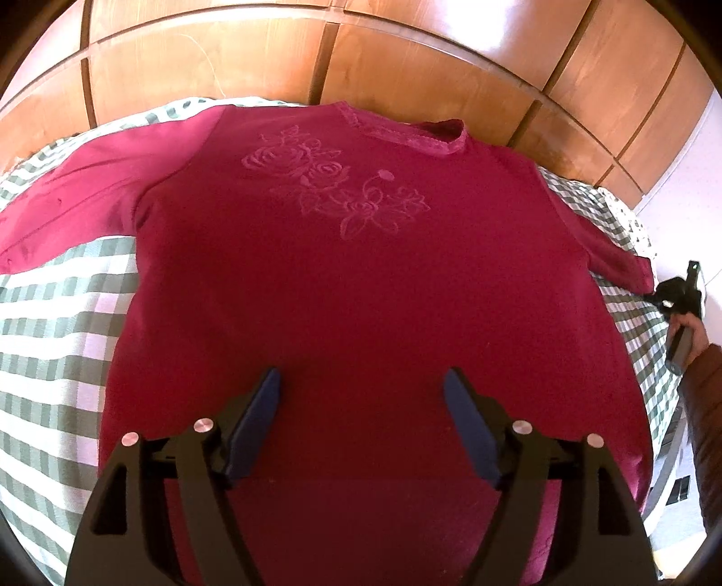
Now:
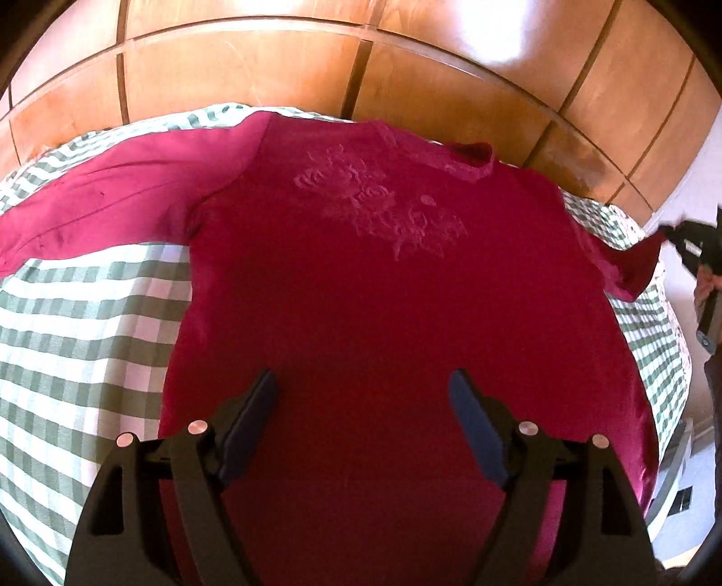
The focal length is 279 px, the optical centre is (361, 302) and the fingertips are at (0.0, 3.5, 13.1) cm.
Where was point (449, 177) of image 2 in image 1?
[412, 151]
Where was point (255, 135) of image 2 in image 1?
[207, 123]
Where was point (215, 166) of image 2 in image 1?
[164, 156]
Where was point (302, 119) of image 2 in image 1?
[262, 106]
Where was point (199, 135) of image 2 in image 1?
[152, 130]
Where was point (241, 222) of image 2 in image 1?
[186, 207]
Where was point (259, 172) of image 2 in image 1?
[206, 157]
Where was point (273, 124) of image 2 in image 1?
[229, 112]
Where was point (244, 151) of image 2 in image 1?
[194, 139]
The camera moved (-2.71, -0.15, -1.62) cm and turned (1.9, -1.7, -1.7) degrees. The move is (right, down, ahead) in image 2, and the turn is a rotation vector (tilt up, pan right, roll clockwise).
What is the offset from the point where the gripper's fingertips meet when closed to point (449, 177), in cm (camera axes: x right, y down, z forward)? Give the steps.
In image 1: (412, 151)
Lens distortion: too large to triangulate
Depth by eye ≈ 24.1 cm
Right of the camera ≈ 8.6 cm
Down from the camera ≈ -12.2 cm
Offset = (right, down, depth) - fingertips = (8.6, -12.2, 24.1) - (0.0, 3.5, 13.1) = (8.6, -15.7, 11.0) cm
If I closed now, would that point be between the fingertips? no
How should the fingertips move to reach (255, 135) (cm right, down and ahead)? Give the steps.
In image 1: (207, 123)
Lens distortion: too large to triangulate
Depth by eye ≈ 20.3 cm
Right of the camera ≈ -9.5 cm
Down from the camera ≈ -14.9 cm
Offset = (right, down, depth) - fingertips = (-9.5, -14.9, 20.3) - (0.0, 3.5, 13.1) = (-9.5, -18.4, 7.2) cm
If I closed now, would that point be between the fingertips? no
